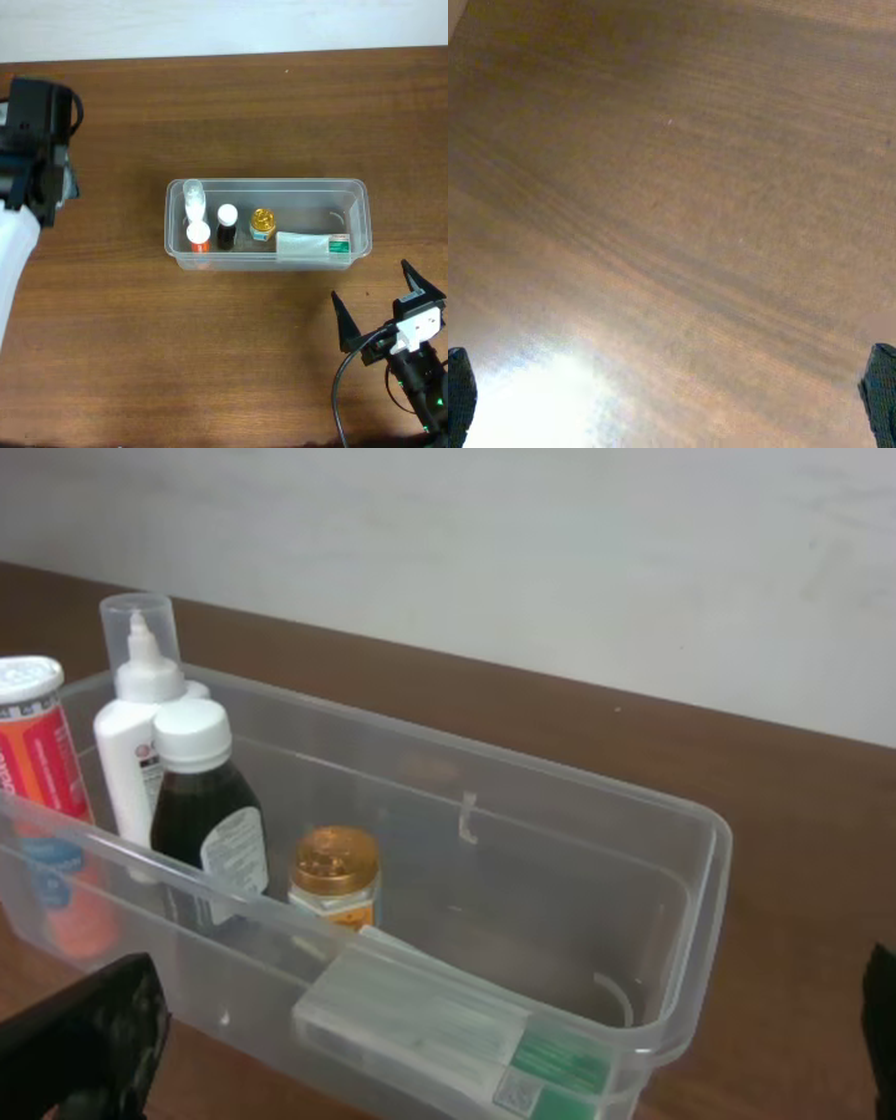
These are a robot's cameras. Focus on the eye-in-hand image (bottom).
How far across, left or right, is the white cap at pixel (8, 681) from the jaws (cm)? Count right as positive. -18.2
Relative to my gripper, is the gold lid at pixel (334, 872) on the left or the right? left
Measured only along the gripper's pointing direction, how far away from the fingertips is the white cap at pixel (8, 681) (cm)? 16.5
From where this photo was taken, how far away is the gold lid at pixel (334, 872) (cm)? 31.1
